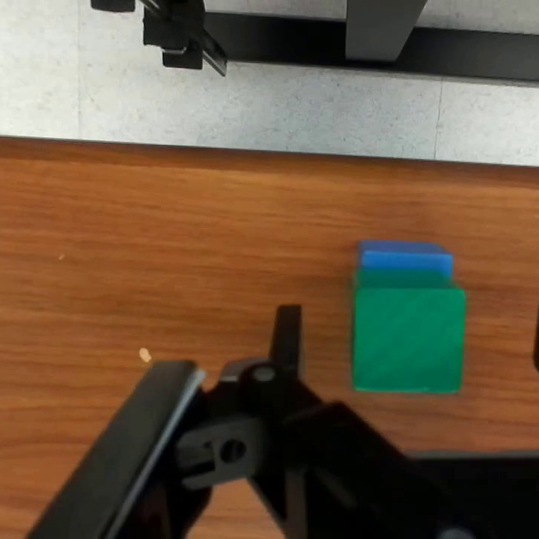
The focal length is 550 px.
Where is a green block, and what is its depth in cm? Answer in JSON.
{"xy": [408, 338], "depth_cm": 14.5}
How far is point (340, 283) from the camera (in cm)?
20.8
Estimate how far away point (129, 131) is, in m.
0.975
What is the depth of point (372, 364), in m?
0.146
